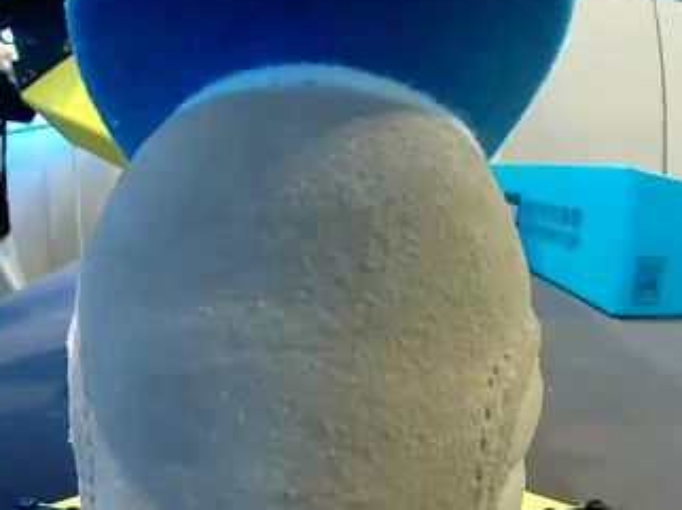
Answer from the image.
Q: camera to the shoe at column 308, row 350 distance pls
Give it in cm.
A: Approx. 4.9 cm.
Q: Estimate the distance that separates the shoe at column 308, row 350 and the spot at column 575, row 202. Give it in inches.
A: Approx. 18.6 in.
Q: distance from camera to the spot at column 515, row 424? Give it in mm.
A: Approx. 56 mm.
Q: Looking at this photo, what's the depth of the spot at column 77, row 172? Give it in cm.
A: Approx. 181.2 cm.
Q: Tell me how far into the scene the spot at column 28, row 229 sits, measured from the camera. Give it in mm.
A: Approx. 1789 mm.
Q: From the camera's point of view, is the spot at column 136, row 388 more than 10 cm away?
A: No.
